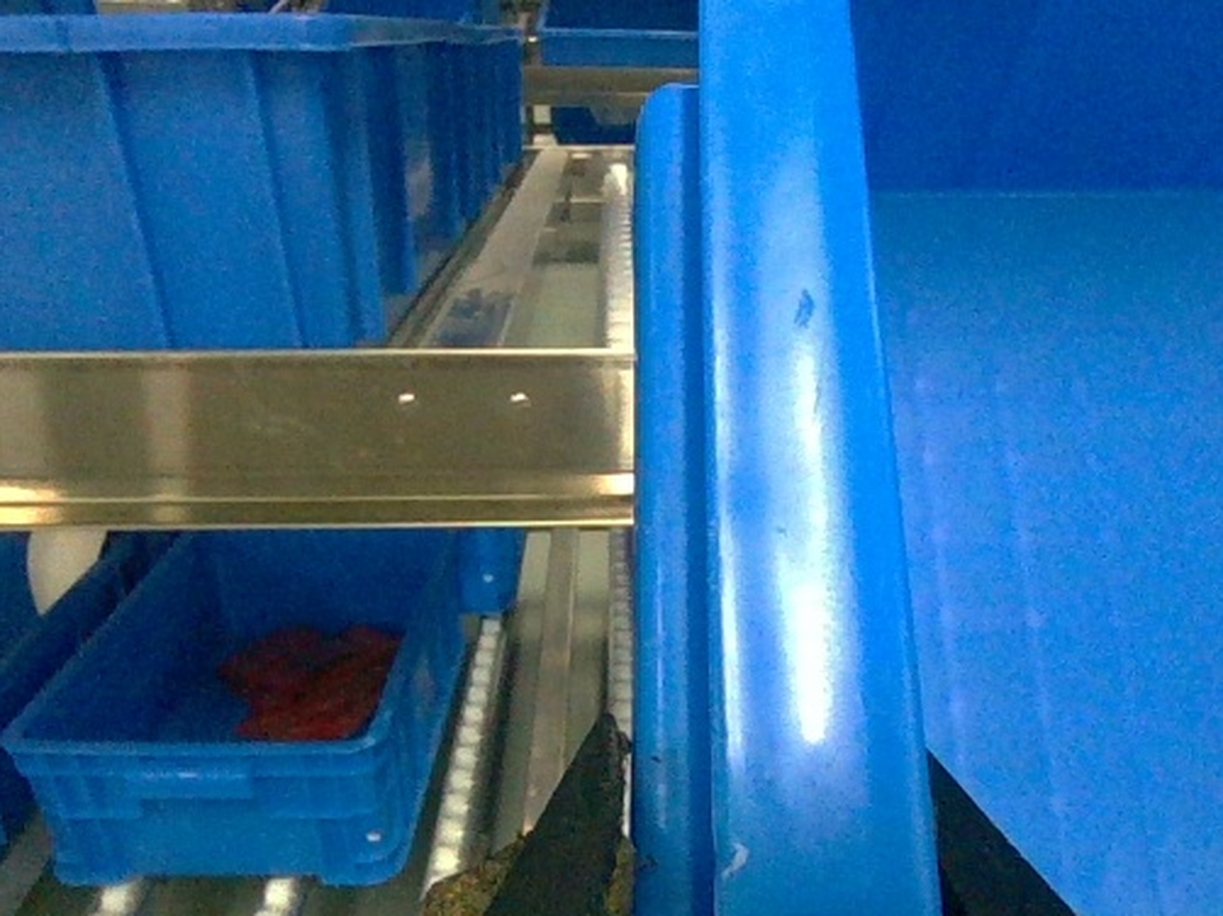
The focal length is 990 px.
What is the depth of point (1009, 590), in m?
0.239
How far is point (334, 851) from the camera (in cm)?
92.6
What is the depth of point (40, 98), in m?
0.433
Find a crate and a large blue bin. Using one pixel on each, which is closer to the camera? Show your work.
Crate: pixel (171, 819), depth ≈ 89.8 cm
Large blue bin: pixel (1065, 498), depth ≈ 25.7 cm
Compare the depths: 25.7 < 89.8
Closer to the camera: large blue bin
